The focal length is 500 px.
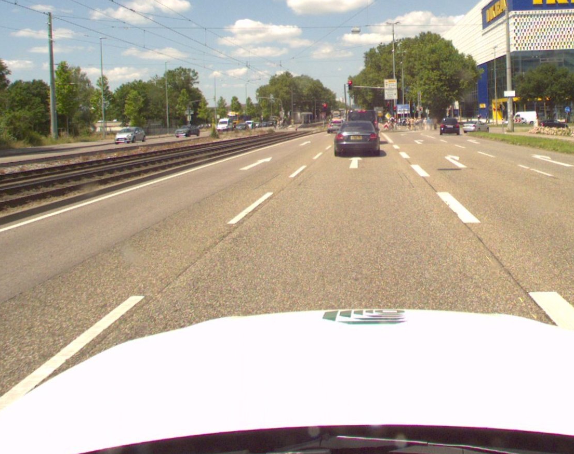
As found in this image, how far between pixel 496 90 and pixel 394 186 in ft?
232

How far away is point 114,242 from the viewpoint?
274 inches

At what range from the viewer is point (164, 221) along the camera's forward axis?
26.8 feet

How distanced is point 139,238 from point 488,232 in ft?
14.8

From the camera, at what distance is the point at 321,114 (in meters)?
65.6

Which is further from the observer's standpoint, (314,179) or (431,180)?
(314,179)

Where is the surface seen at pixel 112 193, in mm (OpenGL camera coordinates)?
(-3657, 787, -11629)

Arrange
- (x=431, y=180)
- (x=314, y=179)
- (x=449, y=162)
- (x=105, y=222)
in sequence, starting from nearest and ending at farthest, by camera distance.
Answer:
1. (x=105, y=222)
2. (x=431, y=180)
3. (x=314, y=179)
4. (x=449, y=162)

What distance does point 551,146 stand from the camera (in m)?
21.2

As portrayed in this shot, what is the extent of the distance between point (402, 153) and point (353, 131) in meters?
2.79

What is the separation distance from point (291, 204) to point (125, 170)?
11.2 m

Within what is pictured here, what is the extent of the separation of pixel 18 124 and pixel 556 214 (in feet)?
148

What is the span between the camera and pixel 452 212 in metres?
7.78

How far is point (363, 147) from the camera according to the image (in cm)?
1915

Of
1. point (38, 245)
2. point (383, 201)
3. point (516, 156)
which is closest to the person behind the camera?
point (38, 245)

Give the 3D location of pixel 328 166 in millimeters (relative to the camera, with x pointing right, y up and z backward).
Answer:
(1389, 1916, -16178)

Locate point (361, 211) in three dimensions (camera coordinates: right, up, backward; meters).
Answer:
(1.25, 0.25, -8.21)

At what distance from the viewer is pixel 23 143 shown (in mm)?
44003

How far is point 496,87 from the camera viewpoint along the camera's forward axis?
236 feet

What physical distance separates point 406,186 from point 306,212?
346cm

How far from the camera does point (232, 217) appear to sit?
818 cm

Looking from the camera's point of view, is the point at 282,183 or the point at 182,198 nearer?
the point at 182,198

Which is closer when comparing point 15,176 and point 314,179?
point 314,179
